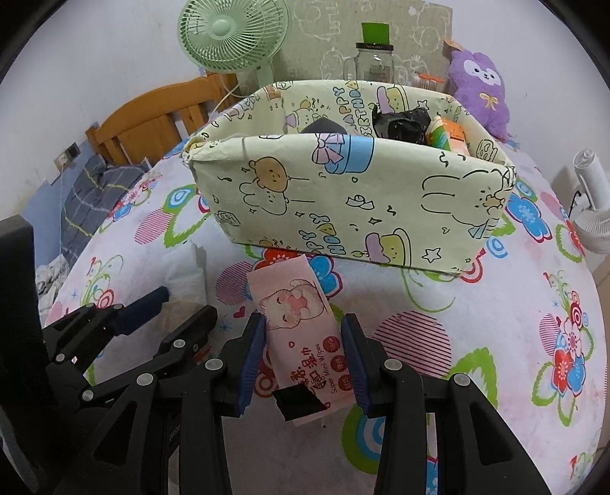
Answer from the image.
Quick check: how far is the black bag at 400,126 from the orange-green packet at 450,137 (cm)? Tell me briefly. About 3.8 cm.
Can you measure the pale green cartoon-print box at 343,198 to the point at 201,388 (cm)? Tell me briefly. Around 11.0 cm.
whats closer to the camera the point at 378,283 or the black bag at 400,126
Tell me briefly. The black bag at 400,126, I think.
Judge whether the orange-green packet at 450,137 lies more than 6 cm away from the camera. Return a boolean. true
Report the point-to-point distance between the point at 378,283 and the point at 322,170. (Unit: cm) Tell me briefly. ~8.9 cm
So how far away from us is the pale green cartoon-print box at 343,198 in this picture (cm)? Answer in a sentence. The camera is 12.3 cm from the pale green cartoon-print box at 343,198.
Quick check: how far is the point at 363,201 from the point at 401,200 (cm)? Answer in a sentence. That's roughly 2.1 cm.
